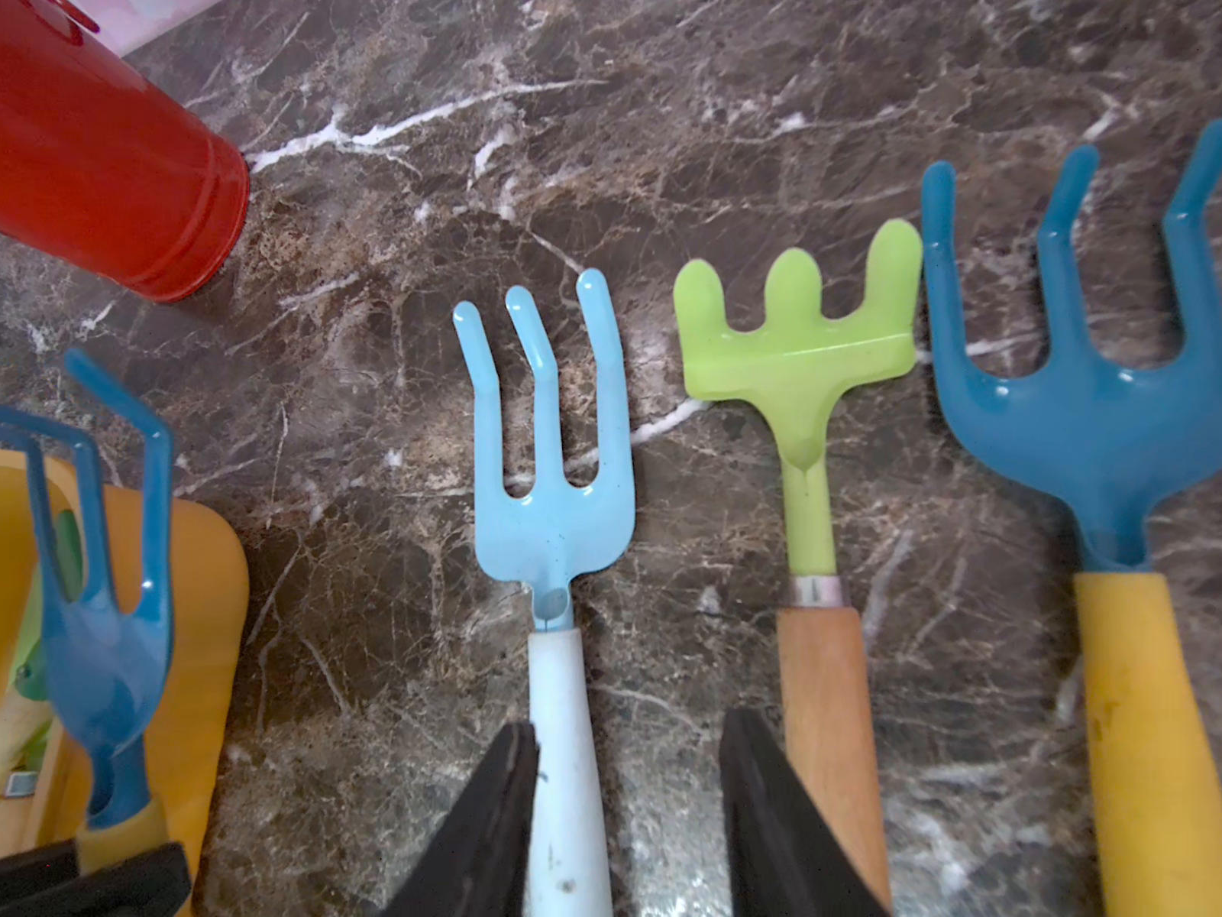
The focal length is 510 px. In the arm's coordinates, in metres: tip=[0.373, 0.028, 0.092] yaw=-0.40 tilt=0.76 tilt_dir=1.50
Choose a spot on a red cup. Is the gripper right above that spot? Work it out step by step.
Red cup: at (37, 141)
Going straight down, the gripper lands at: (700, 688)
Offset right in the picture ≈ -0.241 m
Offset up in the picture ≈ 0.186 m
Picture right, in the arm's axes = (cos(yaw), sin(yaw)) = (cos(-0.40), sin(-0.40)) = (0.921, -0.389)
Picture up, in the arm's axes = (-sin(yaw), cos(yaw)) = (0.389, 0.921)
Move = offset right × picture right + offset up × picture up = -0.241 × (0.921, -0.389) + 0.186 × (0.389, 0.921) = (-0.150, 0.265) m
New position = tip + move = (0.373, 0.028) + (-0.150, 0.265) = (0.223, 0.293) m
Length of the move = √((-0.150)² + 0.265²) = 0.305 m
Lined up (within 0.02 m)? 0.305 ≥ 0.02, so no
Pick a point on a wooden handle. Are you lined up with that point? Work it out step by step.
Wooden handle: at (821, 638)
Going straight down, the gripper lands at: (700, 688)
Offset right in the picture ≈ 0.037 m
Offset up in the picture ≈ 0.018 m
Picture right, in the arm's axes = (cos(yaw), sin(yaw)) = (cos(-0.40), sin(-0.40)) = (0.921, -0.389)
Picture up, in the arm's axes = (-sin(yaw), cos(yaw)) = (0.389, 0.921)
Move = offset right × picture right + offset up × picture up = 0.037 × (0.921, -0.389) + 0.018 × (0.389, 0.921) = (0.041, 0.002) m
New position = tip + move = (0.373, 0.028) + (0.041, 0.002) = (0.414, 0.030) m
Length of the move = √(0.041² + 0.002²) = 0.041 m
Lined up (within 0.02 m)? 0.041 ≥ 0.02, so no
